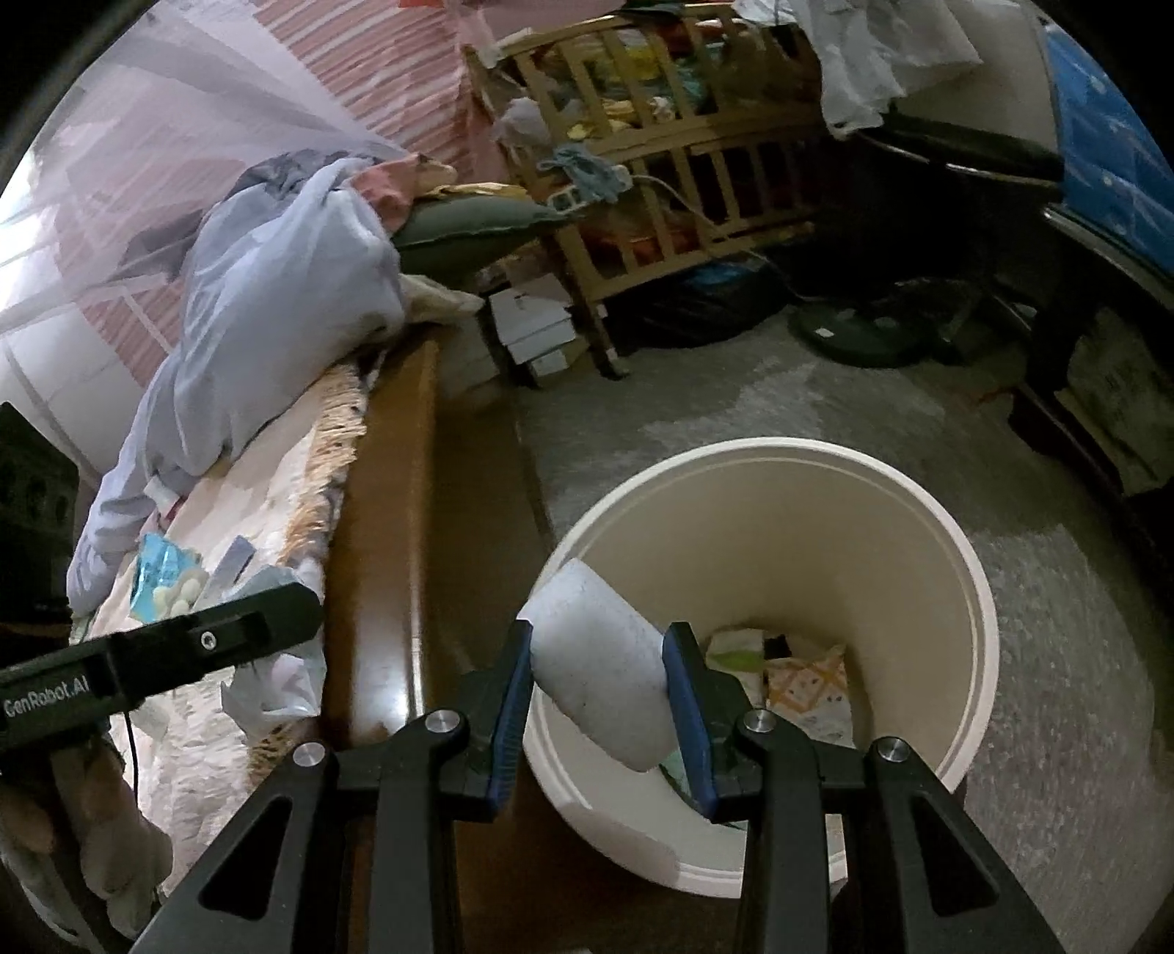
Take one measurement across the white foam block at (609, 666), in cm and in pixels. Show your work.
True span: about 3.3 cm
Opposite edges: (563, 712), (651, 625)
Span in pixels = sqrt((651 - 563)^2 + (712 - 625)^2) = 124 px
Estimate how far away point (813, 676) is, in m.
0.37
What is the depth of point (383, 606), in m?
0.19
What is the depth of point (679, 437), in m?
0.86
